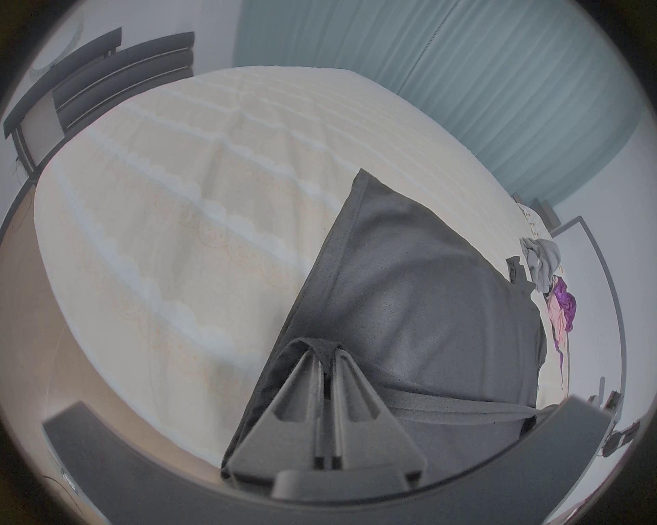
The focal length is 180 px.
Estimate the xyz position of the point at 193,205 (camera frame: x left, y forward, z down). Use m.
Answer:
(0.108, 0.118, -0.046)

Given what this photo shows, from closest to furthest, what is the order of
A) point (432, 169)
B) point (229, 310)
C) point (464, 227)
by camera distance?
point (229, 310) < point (464, 227) < point (432, 169)

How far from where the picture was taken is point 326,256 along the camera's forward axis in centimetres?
14.0

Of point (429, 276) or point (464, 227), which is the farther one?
point (464, 227)

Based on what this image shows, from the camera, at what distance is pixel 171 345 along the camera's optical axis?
0.264 ft

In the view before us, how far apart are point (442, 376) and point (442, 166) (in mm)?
450

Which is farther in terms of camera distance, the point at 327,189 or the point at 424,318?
the point at 327,189

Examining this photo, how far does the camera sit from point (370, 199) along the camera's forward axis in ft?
0.59

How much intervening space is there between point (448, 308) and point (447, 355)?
0.05 metres

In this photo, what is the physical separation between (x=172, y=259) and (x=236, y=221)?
0.180 feet

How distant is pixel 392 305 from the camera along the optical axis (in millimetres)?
138

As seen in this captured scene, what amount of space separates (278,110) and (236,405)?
0.35 meters

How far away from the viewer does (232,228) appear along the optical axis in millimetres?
124

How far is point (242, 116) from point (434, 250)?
12.09 inches

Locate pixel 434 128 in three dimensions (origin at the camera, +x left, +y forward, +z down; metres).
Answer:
(-0.492, 0.619, -0.624)

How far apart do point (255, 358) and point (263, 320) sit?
2.5 cm

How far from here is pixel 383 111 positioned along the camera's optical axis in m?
0.41

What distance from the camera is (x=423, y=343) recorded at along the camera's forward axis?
134 millimetres

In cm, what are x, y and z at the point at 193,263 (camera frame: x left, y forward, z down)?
(9.2, 10.4, 0.0)

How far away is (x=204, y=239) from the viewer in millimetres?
113

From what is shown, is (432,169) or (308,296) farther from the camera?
(432,169)

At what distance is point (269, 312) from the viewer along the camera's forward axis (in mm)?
112

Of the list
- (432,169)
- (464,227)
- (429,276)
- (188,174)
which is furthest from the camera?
(432,169)
